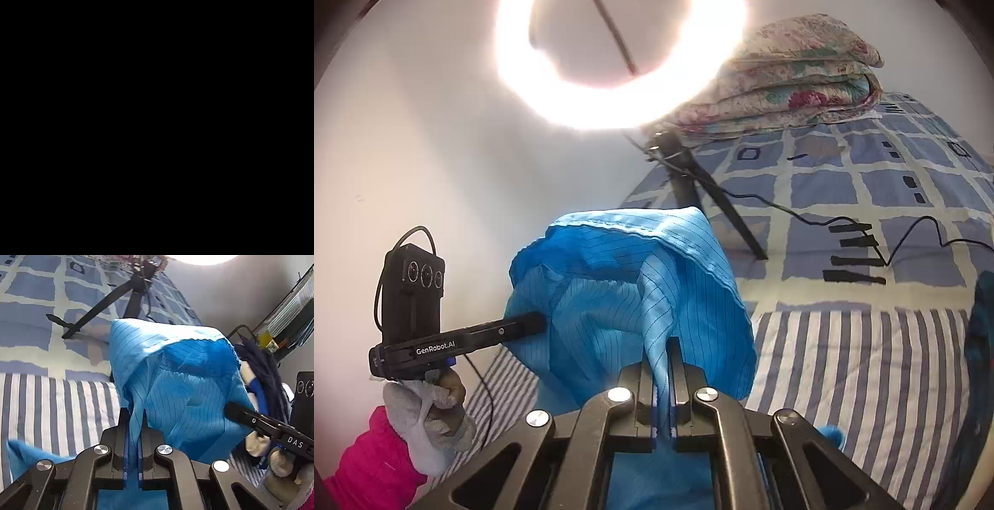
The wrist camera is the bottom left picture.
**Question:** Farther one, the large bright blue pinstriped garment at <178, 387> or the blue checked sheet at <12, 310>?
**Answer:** The blue checked sheet.

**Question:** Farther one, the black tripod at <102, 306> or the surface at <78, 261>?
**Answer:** The surface at <78, 261>.

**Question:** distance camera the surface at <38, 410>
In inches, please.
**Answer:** 7.6 in.

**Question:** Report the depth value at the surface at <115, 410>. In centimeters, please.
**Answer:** 27.1 cm.

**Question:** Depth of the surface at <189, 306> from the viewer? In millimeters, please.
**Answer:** 951 mm.

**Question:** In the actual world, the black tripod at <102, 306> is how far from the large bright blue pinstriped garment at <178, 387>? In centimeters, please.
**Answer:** 20.1 cm.

